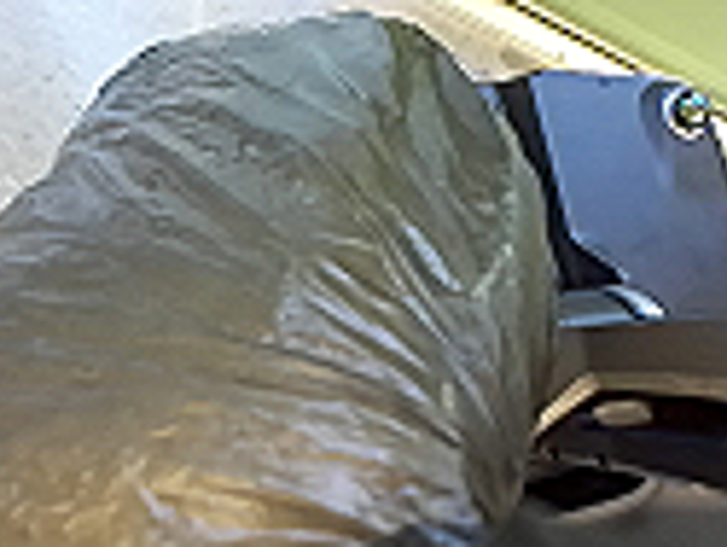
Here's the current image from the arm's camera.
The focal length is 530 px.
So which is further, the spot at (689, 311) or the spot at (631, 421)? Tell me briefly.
That would be the spot at (689, 311).
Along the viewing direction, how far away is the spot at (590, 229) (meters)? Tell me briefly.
0.545 m or so.
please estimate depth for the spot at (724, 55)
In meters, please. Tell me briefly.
About 1.091 m.
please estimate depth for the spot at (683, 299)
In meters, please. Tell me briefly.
About 0.547 m.
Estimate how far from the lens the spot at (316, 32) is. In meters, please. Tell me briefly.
Maybe 0.215 m.
